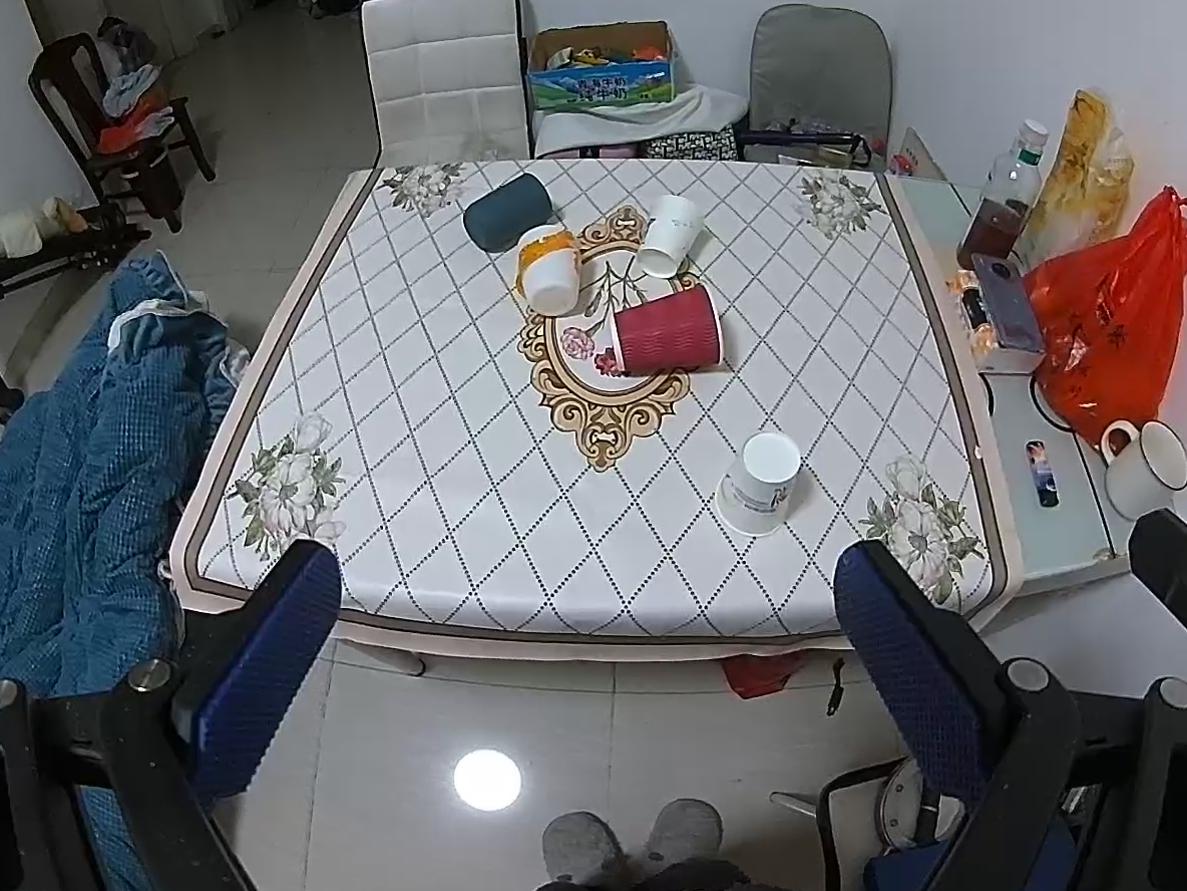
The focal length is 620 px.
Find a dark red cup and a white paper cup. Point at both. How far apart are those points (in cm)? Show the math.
Dark red cup: pixel (671, 332), depth ≈ 63.0 cm
White paper cup: pixel (755, 491), depth ≈ 50.7 cm
Difference across the image ≈ 15.3 cm
Depth difference = 63.0 - 50.7 = 12.3 cm
Distance = √(difference across the image² + depth difference²) = √(15.3² + 12.3²) = 19.6 cm
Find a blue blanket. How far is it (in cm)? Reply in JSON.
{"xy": [91, 469], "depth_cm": 88.3}
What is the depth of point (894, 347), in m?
0.69
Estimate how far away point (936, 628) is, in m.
0.08
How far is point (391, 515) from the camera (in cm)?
58.0
